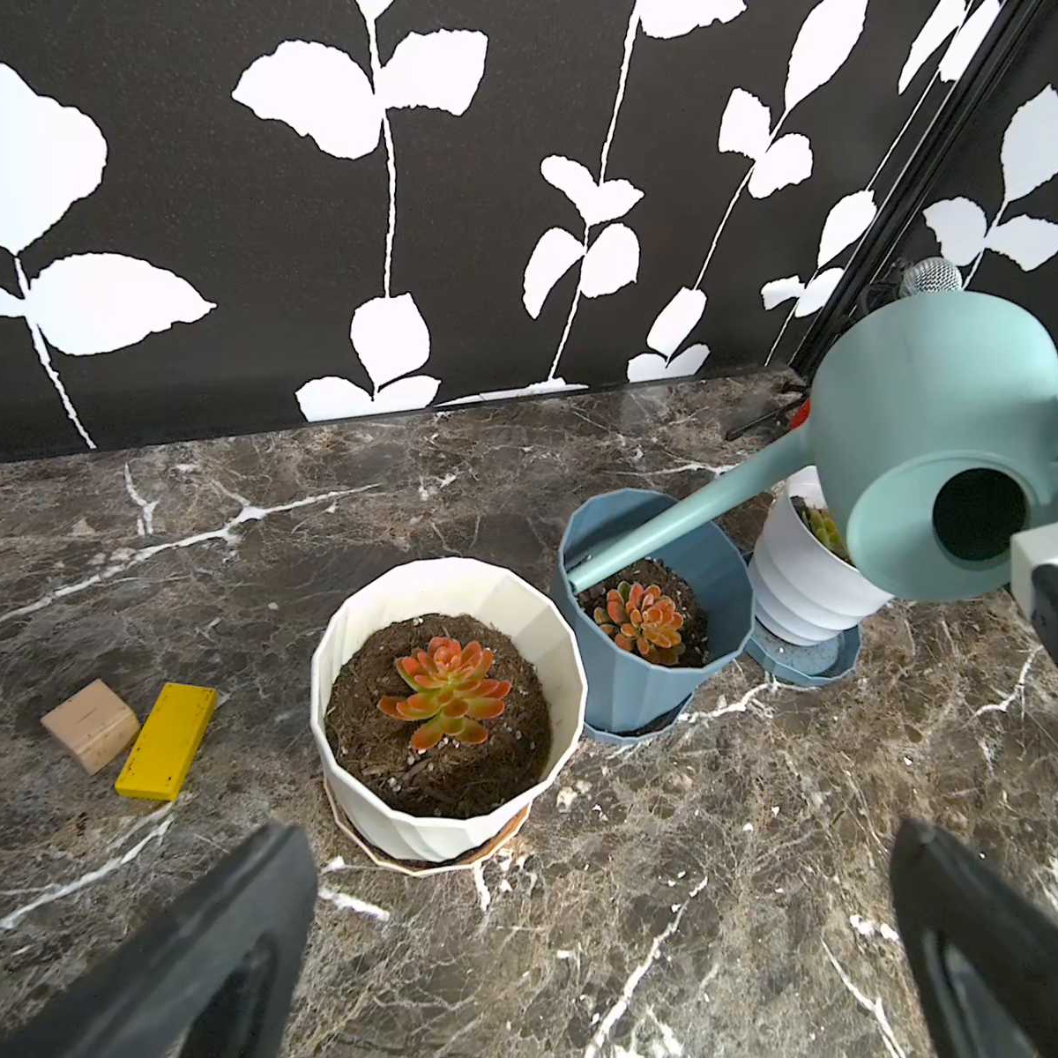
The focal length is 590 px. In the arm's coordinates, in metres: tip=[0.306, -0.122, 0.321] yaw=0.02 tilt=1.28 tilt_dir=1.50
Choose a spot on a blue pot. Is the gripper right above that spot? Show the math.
Blue pot: at (631, 687)
Where the gripper would land: below the image
Gap right in the image ≈ 0.080 m
Gap up in the image ≈ 0.159 m
Image right, in the arm's axes = (cos(yaw), sin(yaw)) = (cos(0.02), sin(0.02)) = (1.000, 0.020)
Image up, in the arm's axes = (-sin(yaw), cos(yaw)) = (-0.020, 1.000)
Move = gap right * image right + gap up * image up = 0.080 * (1.000, 0.020) + 0.159 * (-0.020, 1.000) = (0.077, 0.161) m
Goal = tip + move = (0.306, -0.122) + (0.077, 0.161) = (0.383, 0.039) m
Length of the move = sqrt(0.077^2 + 0.161^2) = 0.178 m
Lined up (within 0.02 m)? 0.178 >= 0.02, so no
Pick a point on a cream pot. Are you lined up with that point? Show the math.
Cream pot: at (412, 826)
Where the gripper would land: below the image
Gap right in the image ≈ -0.033 m
Gap up in the image ≈ 0.063 m
Image right, in the arm's axes = (cos(yaw), sin(yaw)) = (cos(0.02), sin(0.02)) = (1.000, 0.020)
Image up, in the arm's axes = (-sin(yaw), cos(yaw)) = (-0.020, 1.000)
Move = gap right * image right + gap up * image up = -0.033 * (1.000, 0.020) + 0.063 * (-0.020, 1.000) = (-0.034, 0.062) m
Goal = tip + move = (0.306, -0.122) + (-0.034, 0.062) = (0.272, -0.060) m
Length of the move = sqrt((-0.034)^2 + 0.062^2) = 0.071 m
Lined up (within 0.02 m)? 0.071 >= 0.02, so no
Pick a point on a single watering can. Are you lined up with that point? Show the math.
Single watering can: at (934, 440)
Where the gripper would land: below the image
Gap right in the image ≈ 0.170 m
Gap up in the image ≈ 0.189 m
Image right, in the arm's axes = (cos(yaw), sin(yaw)) = (cos(0.02), sin(0.02)) = (1.000, 0.020)
Image up, in the arm's axes = (-sin(yaw), cos(yaw)) = (-0.020, 1.000)
Move = gap right * image right + gap up * image up = 0.170 * (1.000, 0.020) + 0.189 * (-0.020, 1.000) = (0.166, 0.192) m
Goal = tip + move = (0.306, -0.122) + (0.166, 0.192) = (0.472, 0.070) m
Length of the move = sqrt(0.166^2 + 0.192^2) = 0.254 m
Lined up (within 0.02 m)? 0.254 >= 0.02, so no
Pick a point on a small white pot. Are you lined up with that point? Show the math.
Small white pot: at (806, 587)
Where the gripper would land: below the image
Gap right in the image ≈ 0.240 m
Gap up in the image ≈ 0.275 m
Image right, in the arm's axes = (cos(yaw), sin(yaw)) = (cos(0.02), sin(0.02)) = (1.000, 0.020)
Image up, in the arm's axes = (-sin(yaw), cos(yaw)) = (-0.020, 1.000)
Move = gap right * image right + gap up * image up = 0.240 * (1.000, 0.020) + 0.275 * (-0.020, 1.000) = (0.234, 0.280) m
Goal = tip + move = (0.306, -0.122) + (0.234, 0.280) = (0.540, 0.158) m
Length of the move = sqrt(0.234^2 + 0.280^2) = 0.365 m
Lined up (within 0.02 m)? 0.365 >= 0.02, so no
